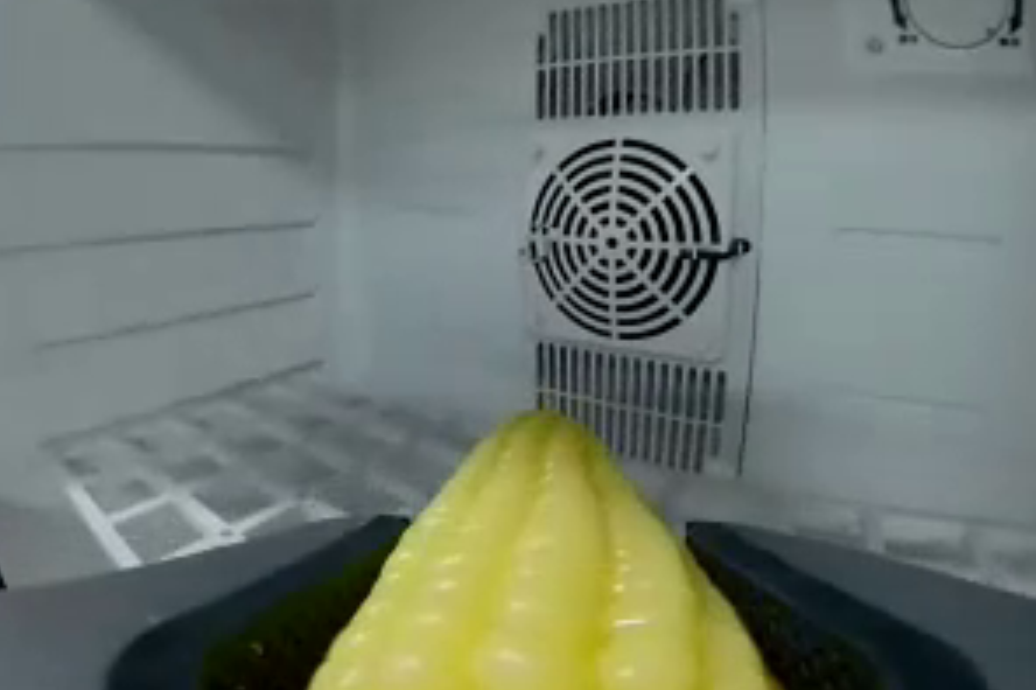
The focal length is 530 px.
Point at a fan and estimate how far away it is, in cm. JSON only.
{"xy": [628, 236], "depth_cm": 19.8}
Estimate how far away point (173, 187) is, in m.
0.207
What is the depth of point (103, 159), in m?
0.179
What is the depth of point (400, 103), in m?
0.260
